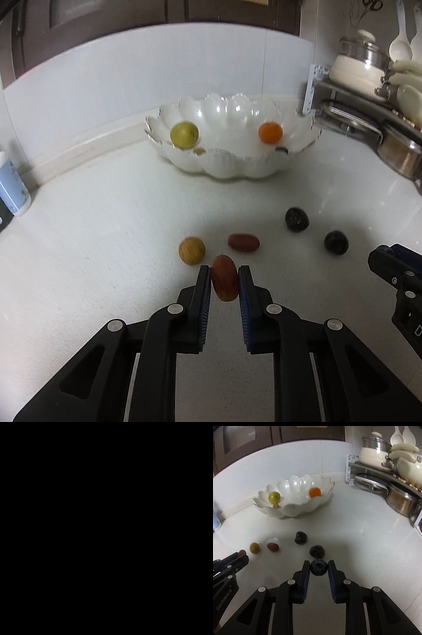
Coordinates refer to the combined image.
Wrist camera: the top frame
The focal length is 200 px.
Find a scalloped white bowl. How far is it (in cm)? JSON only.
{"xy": [226, 162], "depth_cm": 21.5}
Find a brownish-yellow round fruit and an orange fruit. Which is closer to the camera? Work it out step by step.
Brownish-yellow round fruit: pixel (191, 251), depth: about 18.2 cm
Orange fruit: pixel (270, 132), depth: about 32.6 cm
Comparison: 18.2 < 32.6
Answer: brownish-yellow round fruit
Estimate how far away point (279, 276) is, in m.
0.185
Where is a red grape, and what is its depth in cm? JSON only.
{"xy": [223, 278], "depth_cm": 11.4}
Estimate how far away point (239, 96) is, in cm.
38.0
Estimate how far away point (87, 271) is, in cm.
18.2
